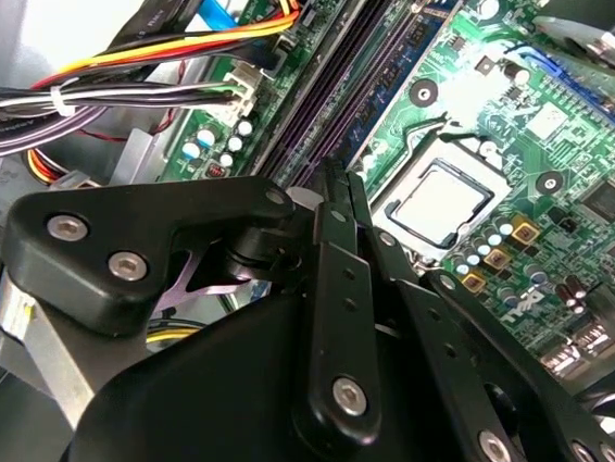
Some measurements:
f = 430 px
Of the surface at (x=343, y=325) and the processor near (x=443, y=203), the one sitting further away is the processor near (x=443, y=203).
